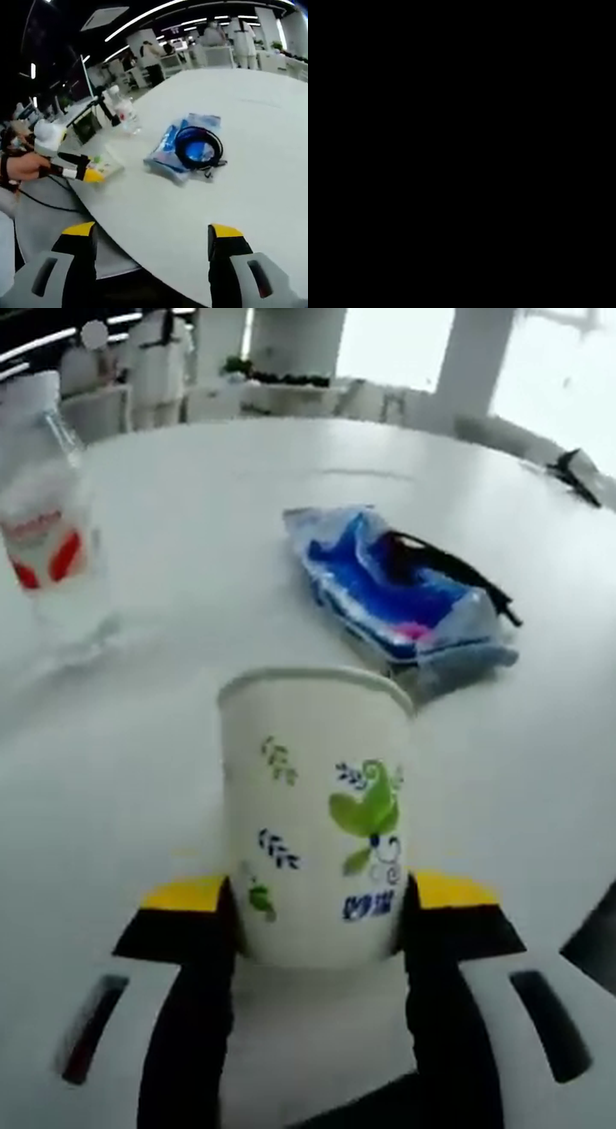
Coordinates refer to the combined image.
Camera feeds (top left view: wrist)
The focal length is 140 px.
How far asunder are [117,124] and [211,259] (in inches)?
23.52

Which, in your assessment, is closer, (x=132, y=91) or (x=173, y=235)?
(x=173, y=235)

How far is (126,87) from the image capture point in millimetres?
4297

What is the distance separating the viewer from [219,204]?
0.20m

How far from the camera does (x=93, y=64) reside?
158.97 inches

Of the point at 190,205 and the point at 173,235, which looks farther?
the point at 190,205

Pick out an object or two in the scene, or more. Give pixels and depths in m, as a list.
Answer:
- packet (190,148): 0.297 m
- cup (106,166): 0.306 m
- bottle (127,115): 0.416 m

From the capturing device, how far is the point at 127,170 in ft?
1.13

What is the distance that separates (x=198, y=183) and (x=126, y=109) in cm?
30.4

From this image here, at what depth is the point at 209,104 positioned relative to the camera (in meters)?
0.44

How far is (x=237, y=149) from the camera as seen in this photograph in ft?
0.86

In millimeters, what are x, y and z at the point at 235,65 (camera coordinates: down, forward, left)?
(-1253, 1351, -1145)

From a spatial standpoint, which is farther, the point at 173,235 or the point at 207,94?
the point at 207,94

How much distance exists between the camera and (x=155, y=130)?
1.438 ft

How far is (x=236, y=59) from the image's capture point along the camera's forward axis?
175.4cm

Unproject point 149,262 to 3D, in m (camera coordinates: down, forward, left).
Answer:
(0.173, 0.166, 0.006)

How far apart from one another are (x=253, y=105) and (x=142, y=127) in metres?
0.42

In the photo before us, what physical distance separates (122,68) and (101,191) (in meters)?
5.15
